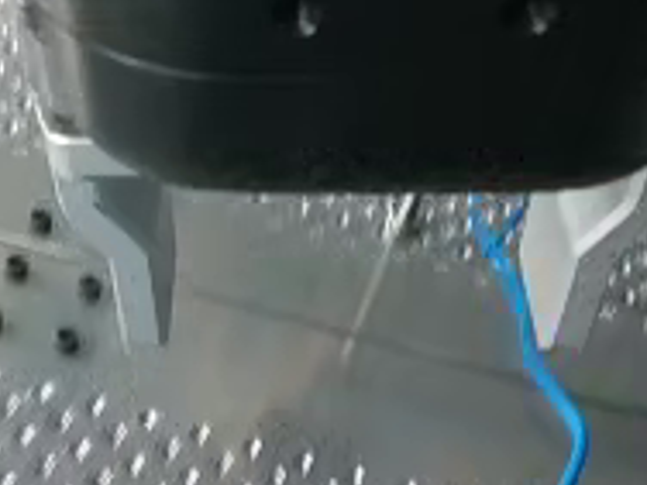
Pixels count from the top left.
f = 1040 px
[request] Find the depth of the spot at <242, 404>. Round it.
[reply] approximately 40 cm
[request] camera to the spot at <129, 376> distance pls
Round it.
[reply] approximately 39 cm
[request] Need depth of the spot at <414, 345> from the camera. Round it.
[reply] approximately 44 cm
